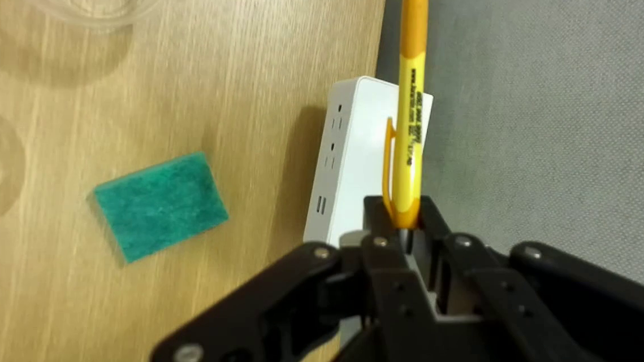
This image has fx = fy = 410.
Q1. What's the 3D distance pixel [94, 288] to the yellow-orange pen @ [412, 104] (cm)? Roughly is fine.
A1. I get 29 cm.

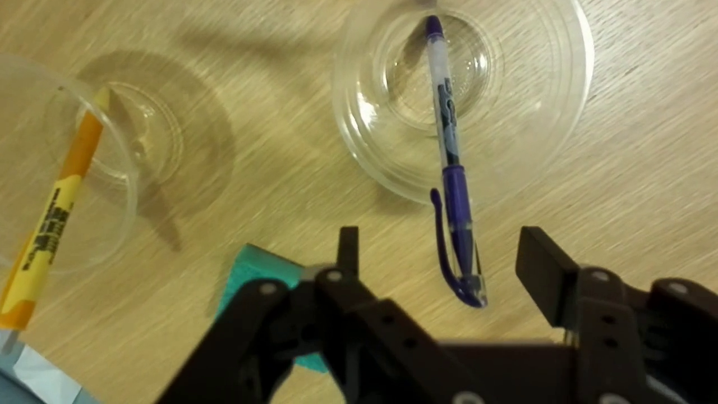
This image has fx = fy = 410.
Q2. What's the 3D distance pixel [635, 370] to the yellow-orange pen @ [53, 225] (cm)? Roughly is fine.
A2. I get 22 cm.

